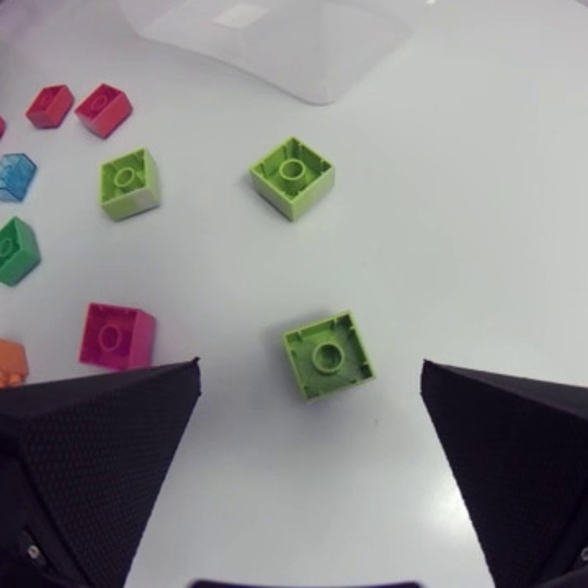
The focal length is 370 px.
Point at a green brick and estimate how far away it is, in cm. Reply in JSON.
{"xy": [332, 366], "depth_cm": 15.8}
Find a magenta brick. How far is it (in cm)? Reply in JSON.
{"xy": [118, 327], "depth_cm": 15.9}
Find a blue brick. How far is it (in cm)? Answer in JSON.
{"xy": [15, 169], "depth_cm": 20.2}
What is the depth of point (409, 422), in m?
0.163
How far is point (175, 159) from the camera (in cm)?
21.6
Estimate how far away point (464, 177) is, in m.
0.207
